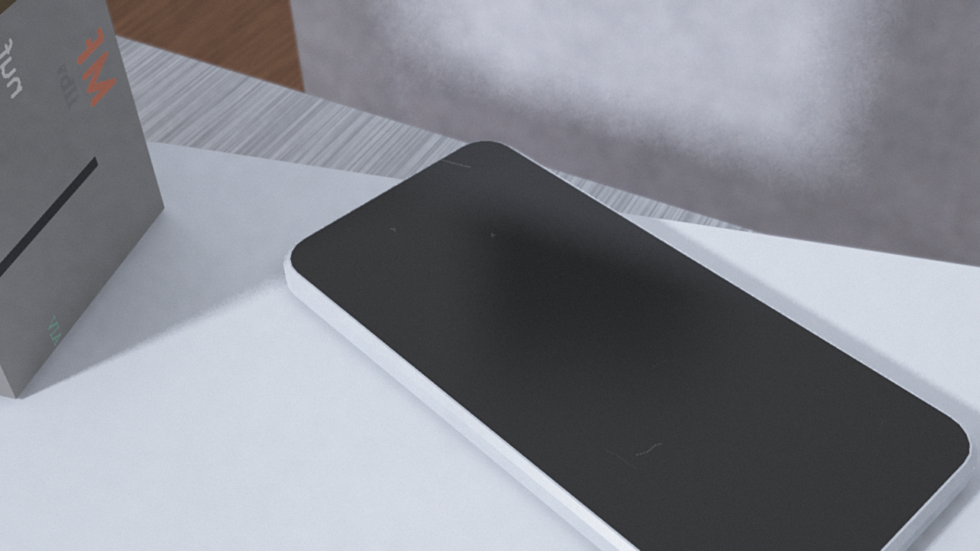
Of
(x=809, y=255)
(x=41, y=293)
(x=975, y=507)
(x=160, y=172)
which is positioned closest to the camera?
(x=975, y=507)

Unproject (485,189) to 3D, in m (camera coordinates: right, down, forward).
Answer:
(-0.001, -0.023, 0.313)

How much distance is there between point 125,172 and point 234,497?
97 mm

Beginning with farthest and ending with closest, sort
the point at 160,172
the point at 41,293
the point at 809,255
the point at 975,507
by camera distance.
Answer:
1. the point at 160,172
2. the point at 809,255
3. the point at 41,293
4. the point at 975,507

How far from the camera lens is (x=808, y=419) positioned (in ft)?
0.828

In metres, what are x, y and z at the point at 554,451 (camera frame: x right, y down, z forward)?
(0.014, 0.037, 0.248)

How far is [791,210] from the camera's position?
0.703m

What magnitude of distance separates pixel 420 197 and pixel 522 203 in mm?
27

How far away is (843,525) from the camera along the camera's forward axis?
0.764 ft

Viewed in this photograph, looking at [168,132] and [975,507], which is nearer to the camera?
[975,507]

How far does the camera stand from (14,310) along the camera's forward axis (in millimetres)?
267

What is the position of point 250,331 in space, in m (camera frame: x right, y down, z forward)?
(-0.059, 0.014, 0.288)

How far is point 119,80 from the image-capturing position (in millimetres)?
291

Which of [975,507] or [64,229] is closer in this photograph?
[975,507]

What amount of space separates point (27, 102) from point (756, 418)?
0.570 ft

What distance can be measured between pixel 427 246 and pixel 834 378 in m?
0.104

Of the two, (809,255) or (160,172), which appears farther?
(160,172)

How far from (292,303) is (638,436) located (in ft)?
0.319

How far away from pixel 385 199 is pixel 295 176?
0.118 ft

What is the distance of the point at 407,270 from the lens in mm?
291

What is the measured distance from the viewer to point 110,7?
1.791 metres

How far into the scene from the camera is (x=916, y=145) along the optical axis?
0.635 metres

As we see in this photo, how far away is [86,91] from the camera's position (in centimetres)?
27.8
